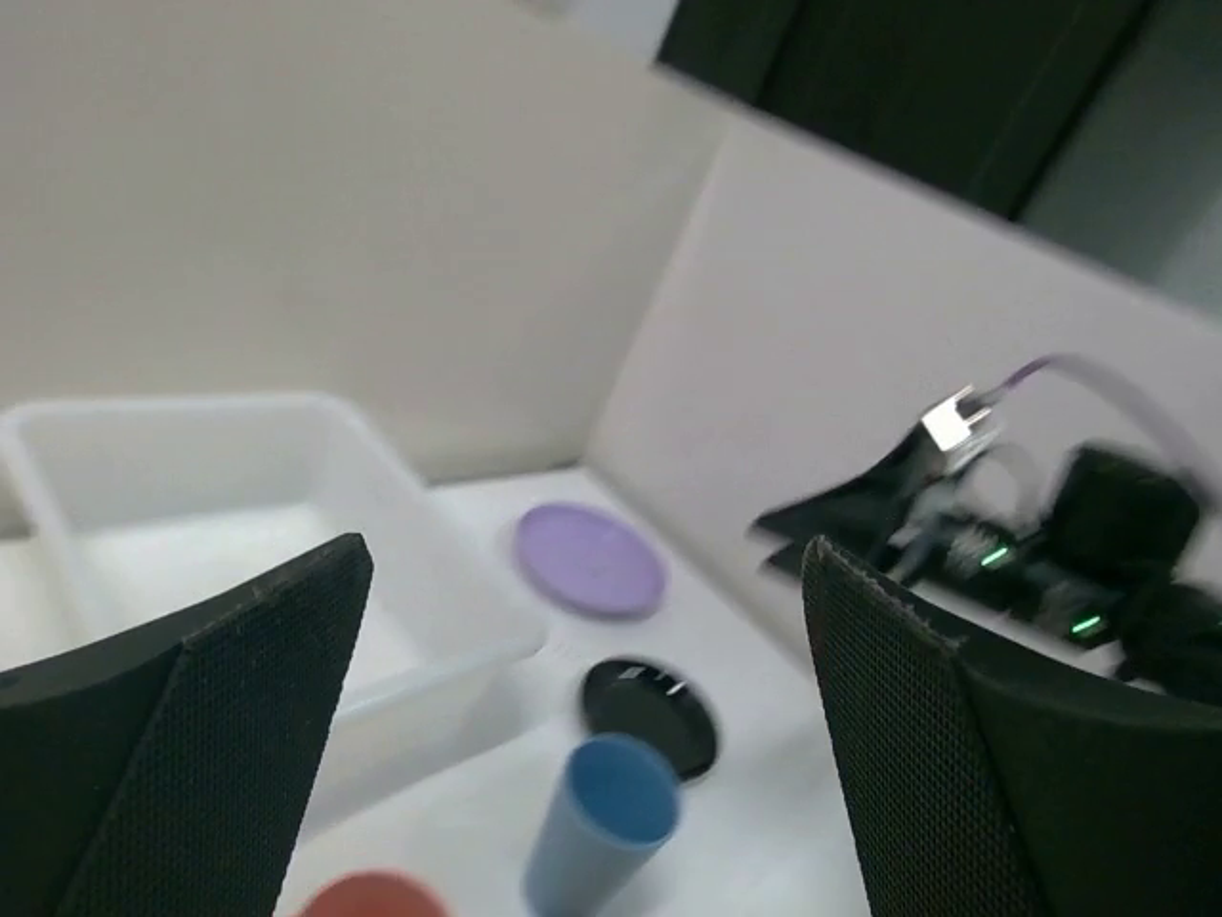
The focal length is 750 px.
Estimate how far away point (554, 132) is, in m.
0.797
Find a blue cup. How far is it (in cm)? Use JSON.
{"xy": [613, 812], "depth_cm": 55.0}
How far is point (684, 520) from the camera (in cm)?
107.2
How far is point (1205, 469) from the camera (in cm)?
67.4
